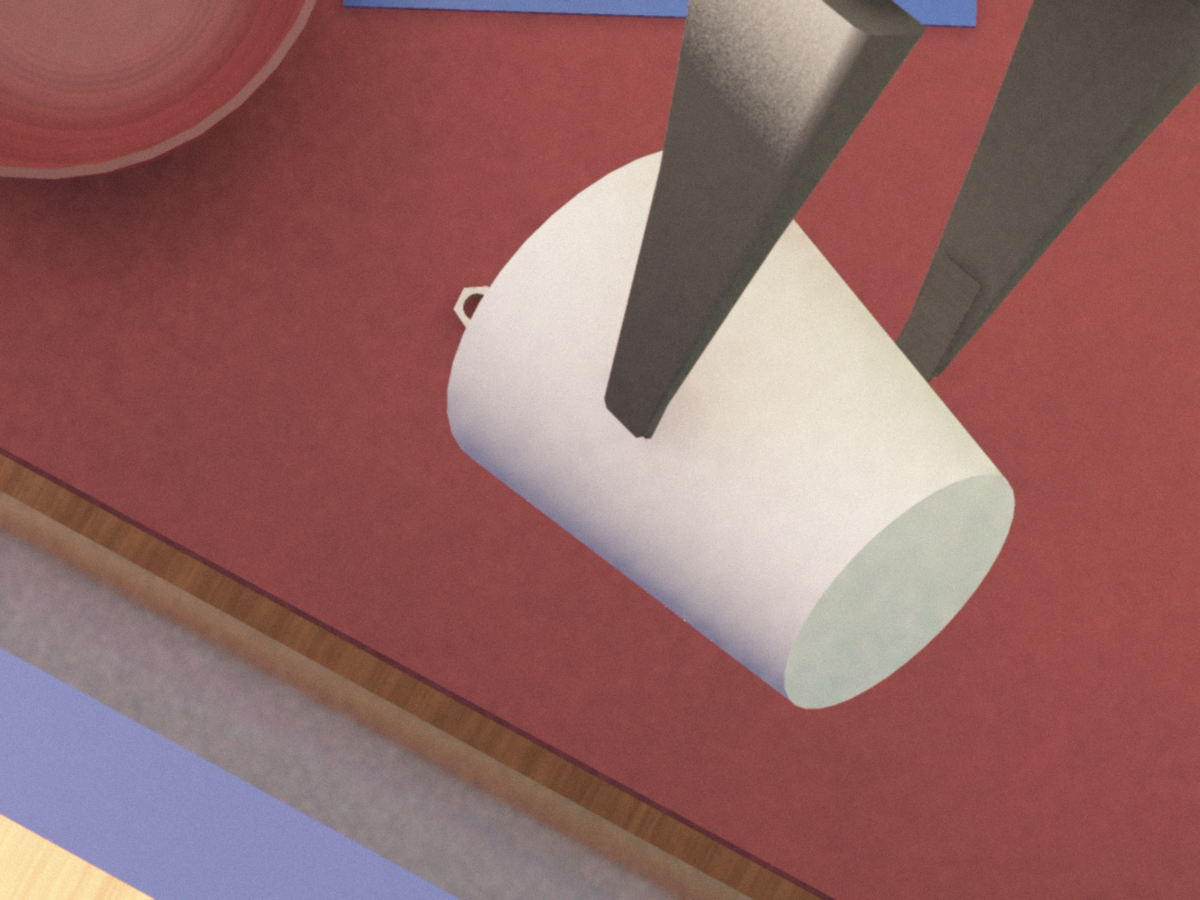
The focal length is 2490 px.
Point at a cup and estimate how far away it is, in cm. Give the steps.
Location: (749, 461)
Opposite edges: (517, 251), (970, 596)
Size in pixels = sqrt((970 - 517)**2 + (596 - 251)**2) = 569 px
Real size ~ 12.2 cm
Distance from the camera = focal length * real size / size in pixels = 2490 * 12.2 / 569 = 53.4 cm
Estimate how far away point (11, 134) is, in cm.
77.2
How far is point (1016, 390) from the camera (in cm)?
78.4
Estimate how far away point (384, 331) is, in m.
0.787
